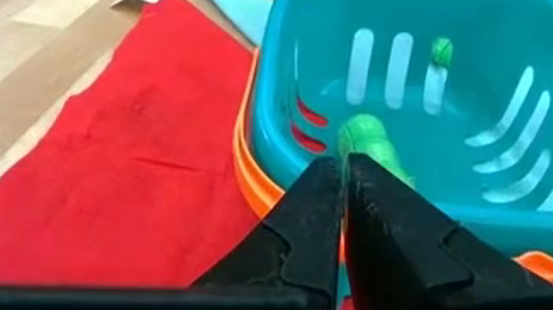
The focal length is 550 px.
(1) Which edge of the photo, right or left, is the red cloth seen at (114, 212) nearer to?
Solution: left
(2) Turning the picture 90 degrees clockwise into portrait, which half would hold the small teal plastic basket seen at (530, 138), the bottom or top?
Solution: bottom
